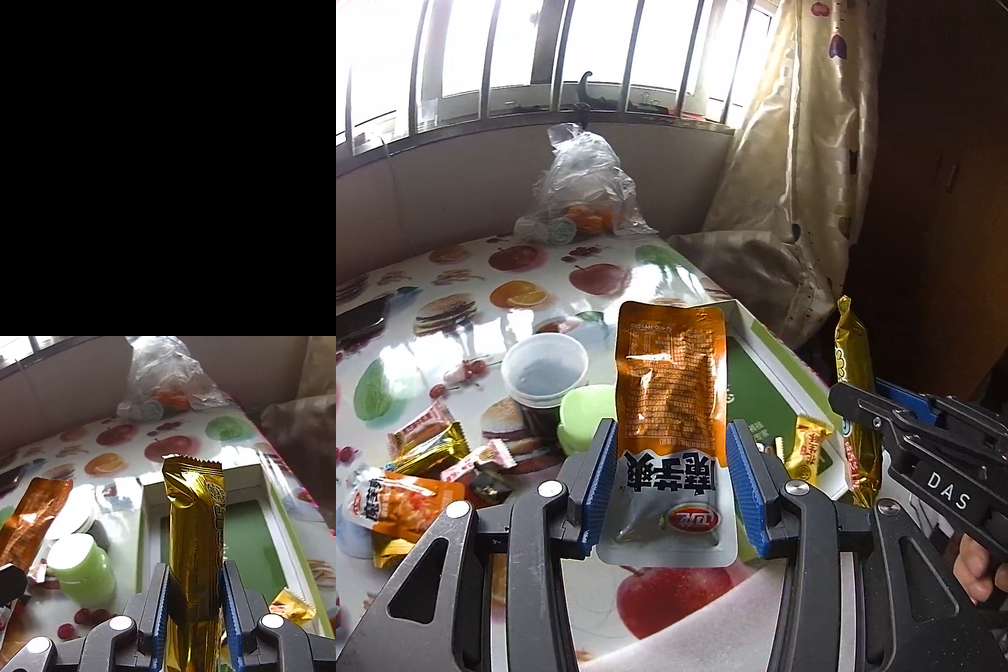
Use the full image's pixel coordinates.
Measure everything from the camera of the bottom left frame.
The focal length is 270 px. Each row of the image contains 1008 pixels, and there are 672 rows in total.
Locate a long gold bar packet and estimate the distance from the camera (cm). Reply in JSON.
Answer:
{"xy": [196, 553], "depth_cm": 11.0}

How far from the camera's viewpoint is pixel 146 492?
1.084 feet

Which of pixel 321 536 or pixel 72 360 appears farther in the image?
pixel 72 360

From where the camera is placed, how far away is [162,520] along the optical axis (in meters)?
0.326

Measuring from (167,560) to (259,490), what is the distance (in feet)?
0.470

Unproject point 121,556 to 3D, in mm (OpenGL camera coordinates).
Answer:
(-54, -60, -306)

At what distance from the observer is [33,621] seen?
0.859 ft

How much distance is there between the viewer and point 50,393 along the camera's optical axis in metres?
0.621

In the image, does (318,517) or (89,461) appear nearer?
(318,517)

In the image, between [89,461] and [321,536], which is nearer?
[321,536]

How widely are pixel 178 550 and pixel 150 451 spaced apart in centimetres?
37.2

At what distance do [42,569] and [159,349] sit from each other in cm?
42.1

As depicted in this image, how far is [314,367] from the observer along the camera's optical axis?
0.550 metres

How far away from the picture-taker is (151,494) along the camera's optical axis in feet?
1.093

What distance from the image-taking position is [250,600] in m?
0.090

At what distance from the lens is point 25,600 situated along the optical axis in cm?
28.5

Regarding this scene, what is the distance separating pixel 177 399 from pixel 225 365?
19.8cm

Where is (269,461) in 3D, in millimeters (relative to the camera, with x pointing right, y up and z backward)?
(144, 60, -365)
